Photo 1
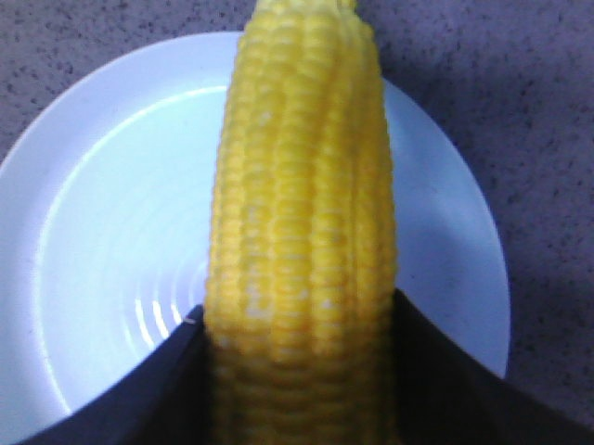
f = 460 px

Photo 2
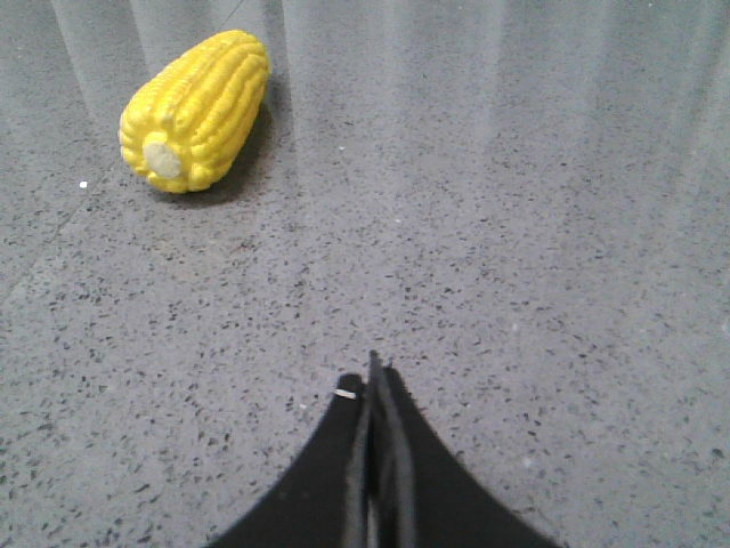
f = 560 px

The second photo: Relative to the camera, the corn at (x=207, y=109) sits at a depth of 0.255 meters.
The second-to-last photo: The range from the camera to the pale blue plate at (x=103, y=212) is 0.178 meters.
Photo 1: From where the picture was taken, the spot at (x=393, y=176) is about 0.155 meters away.
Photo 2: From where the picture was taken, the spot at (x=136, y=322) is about 0.200 meters away.
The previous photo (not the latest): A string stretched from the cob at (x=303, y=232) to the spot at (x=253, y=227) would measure 0.010 meters.
